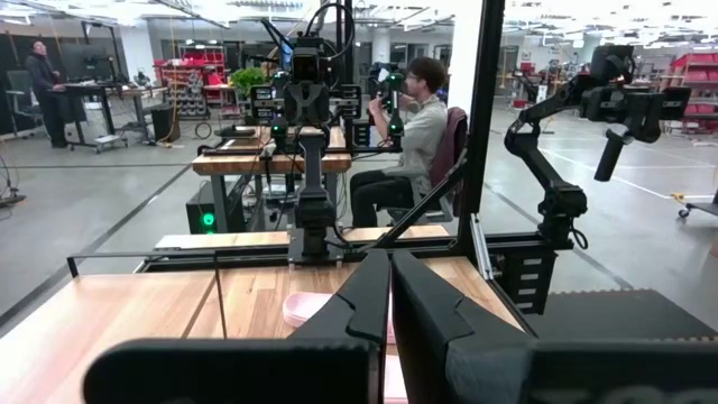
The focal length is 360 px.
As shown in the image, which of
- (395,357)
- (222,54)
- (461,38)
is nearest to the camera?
(395,357)

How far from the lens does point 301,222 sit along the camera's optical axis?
81.4 cm

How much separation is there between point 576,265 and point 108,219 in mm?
3772

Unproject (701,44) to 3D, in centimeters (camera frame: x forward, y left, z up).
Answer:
(448.9, -423.4, 200.3)

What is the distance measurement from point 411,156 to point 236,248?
1358 mm

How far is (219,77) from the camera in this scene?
4973 mm

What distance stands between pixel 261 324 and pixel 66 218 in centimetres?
341.0

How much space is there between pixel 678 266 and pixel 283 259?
303.1 cm

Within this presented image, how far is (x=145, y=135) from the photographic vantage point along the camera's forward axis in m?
5.302

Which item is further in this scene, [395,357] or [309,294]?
[309,294]

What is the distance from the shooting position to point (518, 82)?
4660 millimetres

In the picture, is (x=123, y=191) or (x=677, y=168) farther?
(x=677, y=168)

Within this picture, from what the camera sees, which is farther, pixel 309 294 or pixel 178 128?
pixel 178 128

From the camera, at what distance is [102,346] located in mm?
390

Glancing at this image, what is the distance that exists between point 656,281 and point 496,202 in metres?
1.420

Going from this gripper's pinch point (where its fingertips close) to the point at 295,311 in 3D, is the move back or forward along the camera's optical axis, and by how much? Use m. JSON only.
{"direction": "forward", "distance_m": 0.528}

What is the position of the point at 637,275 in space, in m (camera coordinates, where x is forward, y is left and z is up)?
(2.459, -1.890, -0.480)

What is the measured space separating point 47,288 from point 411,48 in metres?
4.334

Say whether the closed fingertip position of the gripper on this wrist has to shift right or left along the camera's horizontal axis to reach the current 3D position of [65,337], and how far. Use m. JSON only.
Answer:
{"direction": "left", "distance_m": 0.341}

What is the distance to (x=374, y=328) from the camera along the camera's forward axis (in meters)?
0.062

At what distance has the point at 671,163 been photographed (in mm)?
4906

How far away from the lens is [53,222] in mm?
3023

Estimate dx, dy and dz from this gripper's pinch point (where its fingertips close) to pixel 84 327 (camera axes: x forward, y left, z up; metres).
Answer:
(0.309, 0.333, -0.123)

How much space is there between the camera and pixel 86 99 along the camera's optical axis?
5.011 m

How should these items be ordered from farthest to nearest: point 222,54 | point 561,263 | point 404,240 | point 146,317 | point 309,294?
point 222,54 → point 561,263 → point 404,240 → point 309,294 → point 146,317

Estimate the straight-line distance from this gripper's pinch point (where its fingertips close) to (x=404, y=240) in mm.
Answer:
818

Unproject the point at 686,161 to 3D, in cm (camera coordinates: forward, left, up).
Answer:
(500.6, -452.0, 61.6)
